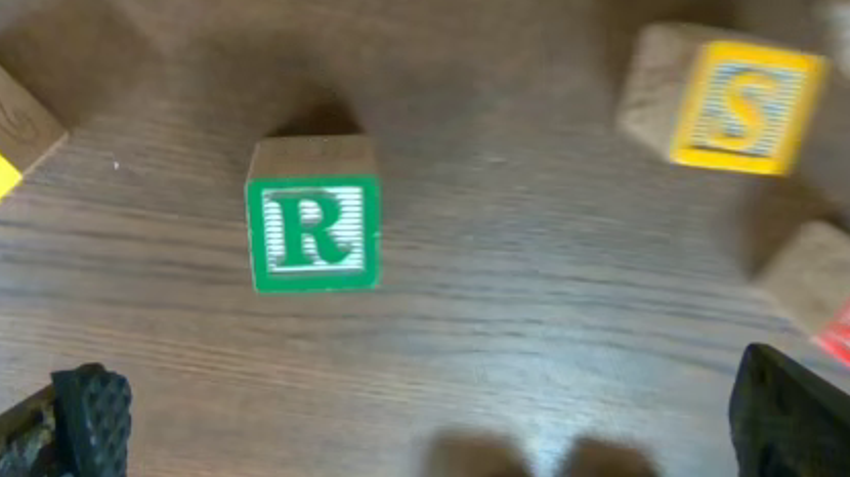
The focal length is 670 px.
Query: Measure the width of the wooden letter block at (314, 183) from the image. I need it in millimetres.
Result: Roughly 30 mm.
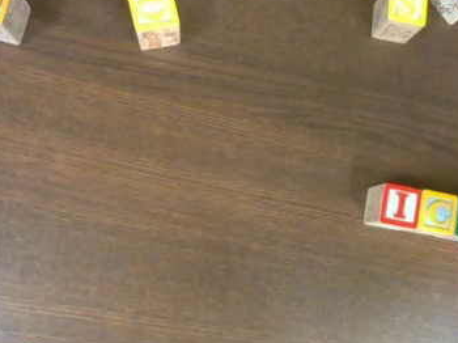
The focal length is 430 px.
Query: Measure the width of the yellow block at (440, 203) from the image. I need it in millimetres.
Result: Roughly 29 mm.
